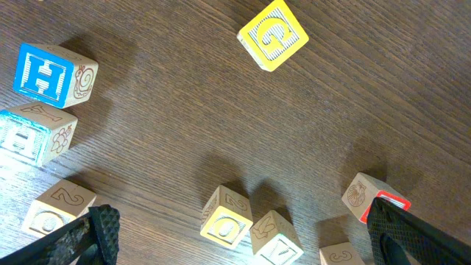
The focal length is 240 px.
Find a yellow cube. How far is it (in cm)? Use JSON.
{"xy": [272, 37], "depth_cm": 13.9}
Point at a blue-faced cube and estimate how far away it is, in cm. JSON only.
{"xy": [38, 126], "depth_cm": 14.9}
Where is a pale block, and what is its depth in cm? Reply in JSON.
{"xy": [62, 203], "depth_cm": 17.3}
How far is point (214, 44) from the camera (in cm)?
16.8
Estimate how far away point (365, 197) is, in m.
0.185
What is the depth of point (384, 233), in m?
0.079
